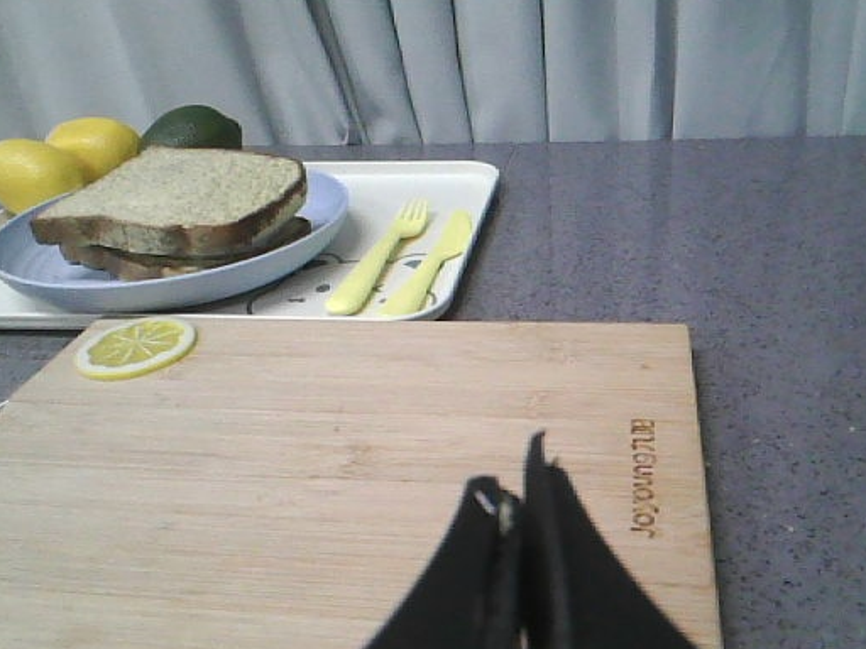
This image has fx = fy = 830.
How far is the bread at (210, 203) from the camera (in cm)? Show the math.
Actual size ≈ 14.7 cm
Edges: (64, 199), (300, 206)
Size in the image = √((300 - 64)² + (206 - 199)²) = 236 px
Depth = focal length · actual size / size in the image = 830 · 14.7 / 236 = 51.7 cm
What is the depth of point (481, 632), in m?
0.07
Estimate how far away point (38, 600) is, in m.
0.29
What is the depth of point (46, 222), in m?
0.51
